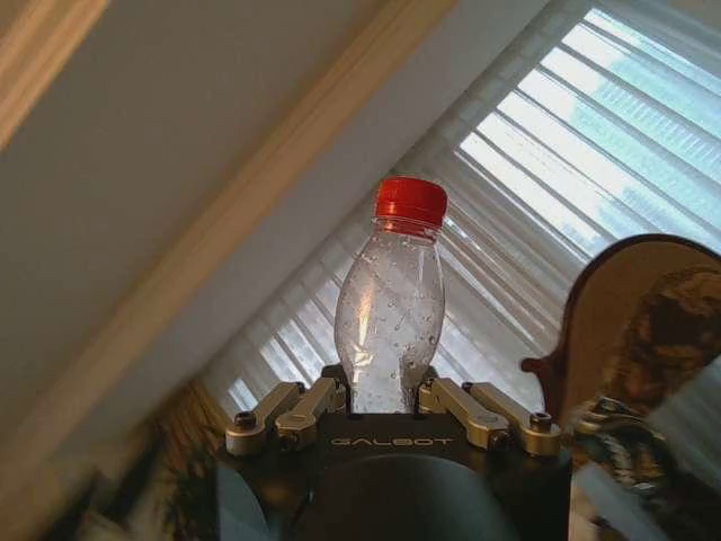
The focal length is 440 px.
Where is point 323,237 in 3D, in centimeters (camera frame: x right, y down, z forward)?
(-20.0, -22.9, 278.1)

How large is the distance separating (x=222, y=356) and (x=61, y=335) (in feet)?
3.895

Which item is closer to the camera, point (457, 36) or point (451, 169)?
point (457, 36)

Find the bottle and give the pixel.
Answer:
(391, 310)

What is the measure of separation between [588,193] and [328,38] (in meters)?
1.646

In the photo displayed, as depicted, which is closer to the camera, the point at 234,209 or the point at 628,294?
the point at 628,294

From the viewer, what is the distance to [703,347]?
4.588 ft

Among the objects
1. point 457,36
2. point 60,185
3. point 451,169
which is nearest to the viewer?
point 60,185

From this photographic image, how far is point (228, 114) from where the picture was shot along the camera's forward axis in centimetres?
185.0

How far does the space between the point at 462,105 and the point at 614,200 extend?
109.6 centimetres

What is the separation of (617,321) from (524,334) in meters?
0.798

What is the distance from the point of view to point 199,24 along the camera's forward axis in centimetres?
148.4

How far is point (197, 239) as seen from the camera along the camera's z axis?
2.250 metres

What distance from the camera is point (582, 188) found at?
249.5 cm

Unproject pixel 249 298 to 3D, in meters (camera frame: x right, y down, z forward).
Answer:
(-0.653, 0.150, 2.714)

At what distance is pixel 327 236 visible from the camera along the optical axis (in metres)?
2.817

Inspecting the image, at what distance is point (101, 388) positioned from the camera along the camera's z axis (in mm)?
2370

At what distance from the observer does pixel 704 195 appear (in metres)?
2.260
